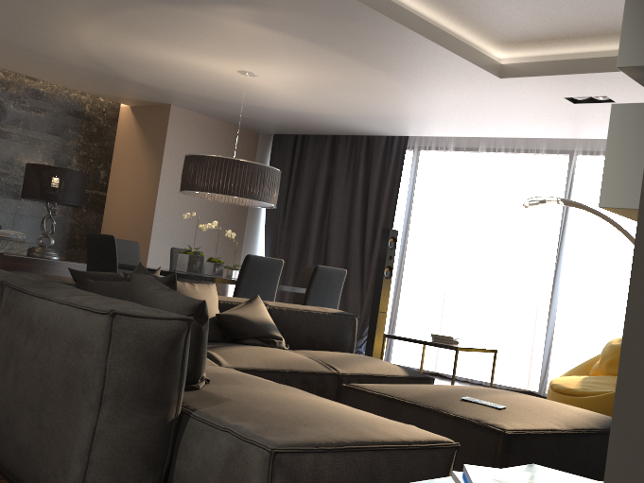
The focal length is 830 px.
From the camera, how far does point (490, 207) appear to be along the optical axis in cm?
858

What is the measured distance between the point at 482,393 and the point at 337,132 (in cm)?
600

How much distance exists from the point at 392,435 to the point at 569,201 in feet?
14.4

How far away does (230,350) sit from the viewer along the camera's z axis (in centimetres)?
424

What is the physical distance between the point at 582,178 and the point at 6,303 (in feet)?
20.0

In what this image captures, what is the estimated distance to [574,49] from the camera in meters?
5.66

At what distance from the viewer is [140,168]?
9.49 meters

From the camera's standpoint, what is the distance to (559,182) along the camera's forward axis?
8.16 meters

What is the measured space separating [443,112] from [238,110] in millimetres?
2481

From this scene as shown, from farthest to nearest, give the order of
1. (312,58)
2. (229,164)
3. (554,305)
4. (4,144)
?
1. (4,144)
2. (554,305)
3. (229,164)
4. (312,58)

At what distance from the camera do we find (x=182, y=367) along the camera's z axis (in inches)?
104

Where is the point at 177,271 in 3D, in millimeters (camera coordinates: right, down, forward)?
(-1120, 240, 6739)

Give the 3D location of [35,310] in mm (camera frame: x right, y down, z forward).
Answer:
(-973, 239, 3008)

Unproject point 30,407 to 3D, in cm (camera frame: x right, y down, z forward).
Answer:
(-91, 53, 277)

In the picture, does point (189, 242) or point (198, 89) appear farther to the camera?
point (189, 242)

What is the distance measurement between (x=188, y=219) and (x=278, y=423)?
7.21 metres

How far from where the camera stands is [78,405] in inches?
100

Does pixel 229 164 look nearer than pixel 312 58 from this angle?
No

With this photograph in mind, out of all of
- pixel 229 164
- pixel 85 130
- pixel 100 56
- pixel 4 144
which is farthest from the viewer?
pixel 85 130

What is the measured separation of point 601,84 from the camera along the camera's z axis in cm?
573

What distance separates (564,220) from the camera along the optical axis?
8.02m

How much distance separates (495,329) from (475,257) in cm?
81
